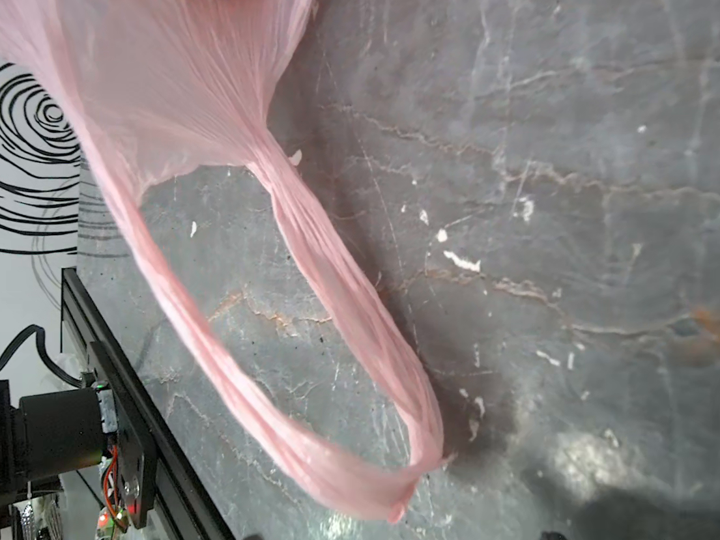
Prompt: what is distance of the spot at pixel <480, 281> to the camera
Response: It's about 4.6 inches away.

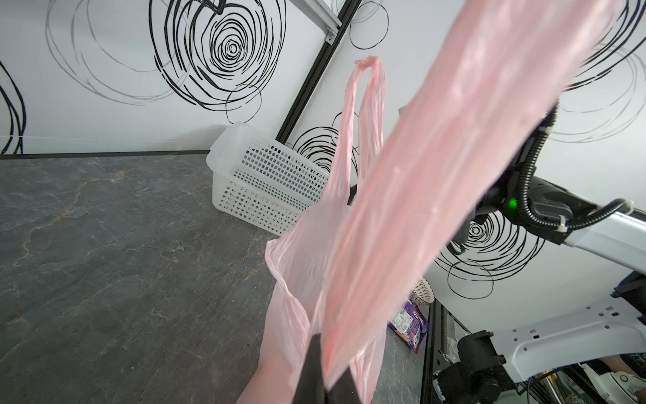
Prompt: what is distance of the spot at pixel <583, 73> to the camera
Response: It's about 20.9 inches away.

